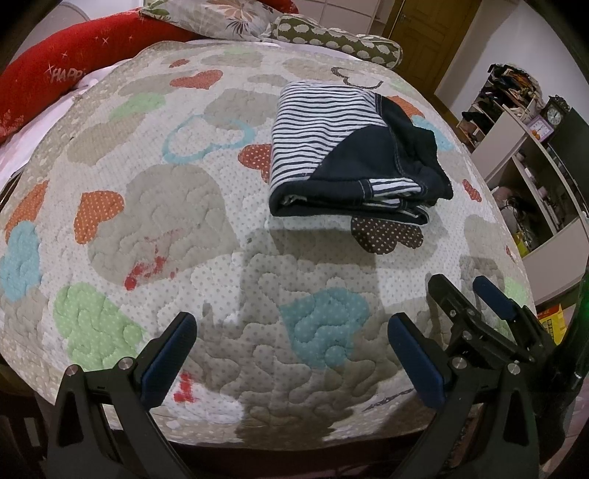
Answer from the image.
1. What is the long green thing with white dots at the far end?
A pillow or cushion
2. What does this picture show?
A robot's gripper is over a bed with a heart-patterned quilt, where a folded striped and dark garment lies, with pillows at the far end and shelves to the right.
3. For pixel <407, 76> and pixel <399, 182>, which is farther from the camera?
pixel <407, 76>
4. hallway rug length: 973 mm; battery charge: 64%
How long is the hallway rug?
973 mm
